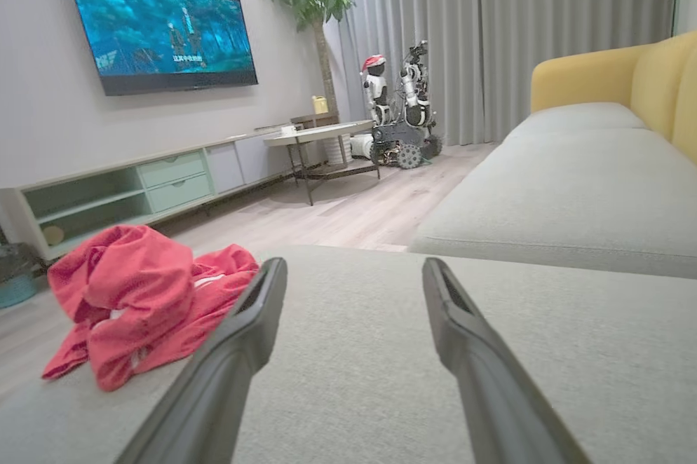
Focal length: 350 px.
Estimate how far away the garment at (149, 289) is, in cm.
37.9
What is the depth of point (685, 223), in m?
0.512
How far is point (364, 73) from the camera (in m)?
3.620
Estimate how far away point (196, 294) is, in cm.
40.4
